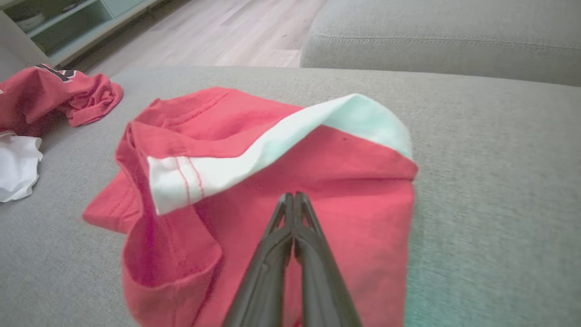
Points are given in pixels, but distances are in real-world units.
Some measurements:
distance from the spot at (155, 71) to the spot at (84, 29) is roughly one hundred eighty-six centimetres
The spot at (438, 42) lies at roughly thirty-five centimetres from the camera.
The spot at (84, 29) is at a depth of one hundred forty-nine centimetres.
In this image, the depth of the spot at (155, 71) is roughly forty centimetres.
